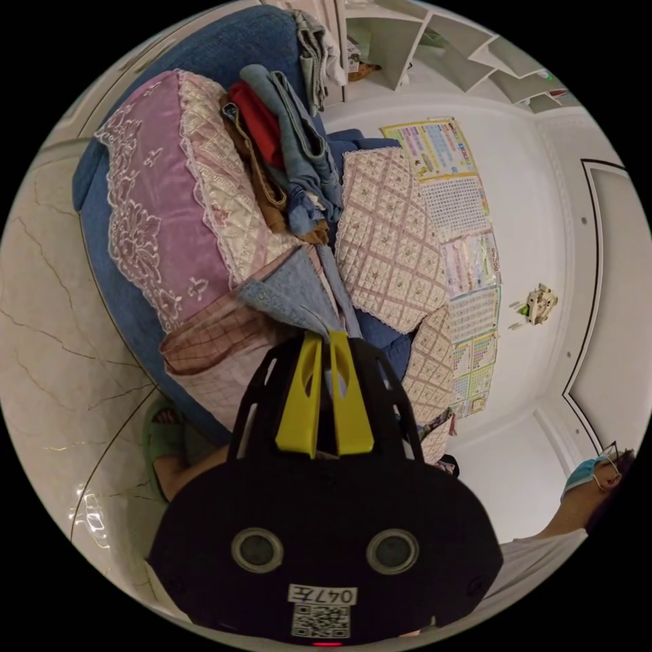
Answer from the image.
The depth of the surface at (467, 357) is 2.17 m.
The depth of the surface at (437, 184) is 1.28 m.
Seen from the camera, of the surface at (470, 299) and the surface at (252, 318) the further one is the surface at (470, 299).
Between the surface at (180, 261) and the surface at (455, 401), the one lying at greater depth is the surface at (455, 401).
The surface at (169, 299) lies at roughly 0.29 m from the camera.
